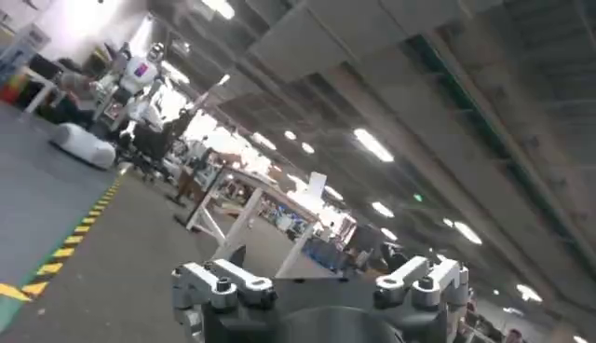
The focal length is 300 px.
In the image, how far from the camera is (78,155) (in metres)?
3.017

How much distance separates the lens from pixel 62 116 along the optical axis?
402.3 cm

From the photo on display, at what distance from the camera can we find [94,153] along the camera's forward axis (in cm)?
307.4

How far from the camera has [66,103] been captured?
402.8 centimetres

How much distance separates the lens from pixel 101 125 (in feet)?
11.538
